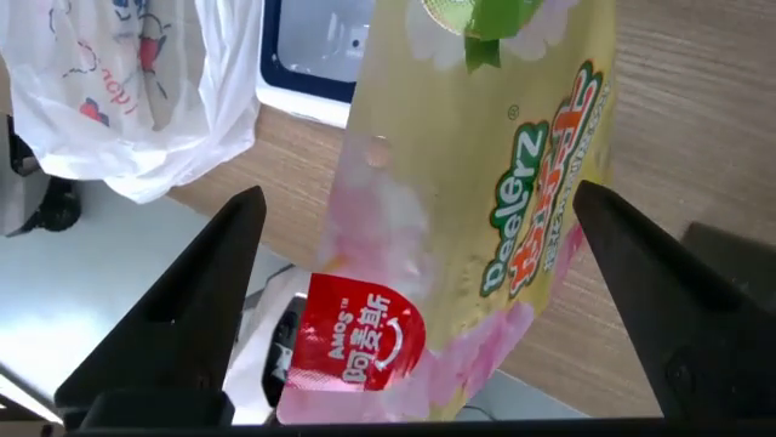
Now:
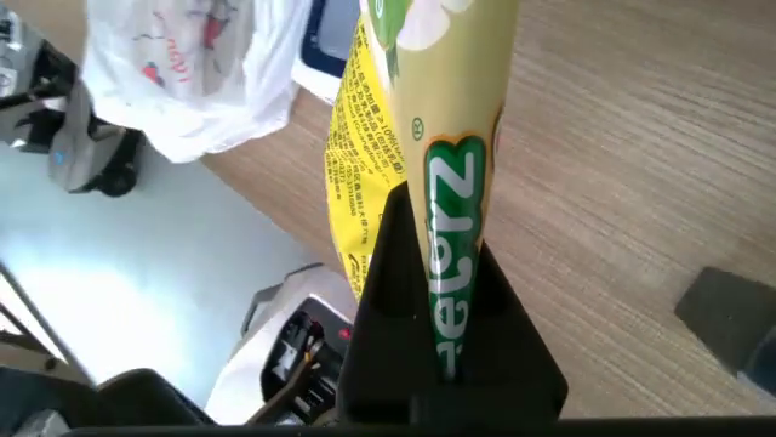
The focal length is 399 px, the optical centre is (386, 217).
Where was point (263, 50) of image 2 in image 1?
[217, 72]
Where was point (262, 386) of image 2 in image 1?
[265, 391]
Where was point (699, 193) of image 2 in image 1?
[675, 156]
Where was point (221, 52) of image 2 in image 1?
[164, 75]
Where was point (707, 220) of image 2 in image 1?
[686, 180]
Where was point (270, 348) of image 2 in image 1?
[267, 353]
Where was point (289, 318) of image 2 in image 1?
[279, 321]
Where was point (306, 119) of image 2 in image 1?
[273, 135]
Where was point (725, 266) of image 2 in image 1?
[708, 220]
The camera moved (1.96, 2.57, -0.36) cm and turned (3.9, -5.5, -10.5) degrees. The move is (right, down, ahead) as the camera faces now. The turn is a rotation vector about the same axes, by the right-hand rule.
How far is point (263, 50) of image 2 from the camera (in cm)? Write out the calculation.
Same point in image 1: (217, 72)
Lens distortion: small
Without the rotation = (217, 72) rotated by (-3.9, 5.5, 10.5) degrees = (289, 83)
Disparity in y = 83 - 50 = 33 px
Pixels from centre = 83 - 217 = -134 px
Depth = (focal length · move down - pixels from centre · move ahead) / disparity = (399 · 2.57 - (-134) · (-0.36)) / 33 = (1025.43 - 48.24) / 33 = 977.19 / 33 = 29.6 cm
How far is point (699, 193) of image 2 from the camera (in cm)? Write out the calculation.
Same point in image 1: (675, 156)
Lens distortion: small
Without the rotation = (675, 156) rotated by (-3.9, 5.5, 10.5) degrees = (741, 241)
Disparity in y = 241 - 193 = 48 px
Pixels from centre = 241 - 217 = 24 px
Depth = (focal length · move down - pixels from centre · move ahead) / disparity = (399 · 2.57 - 24 · (-0.36)) / 48 = (1025.43 - (-8.64)) / 48 = 1034.07 / 48 = 21.5 cm
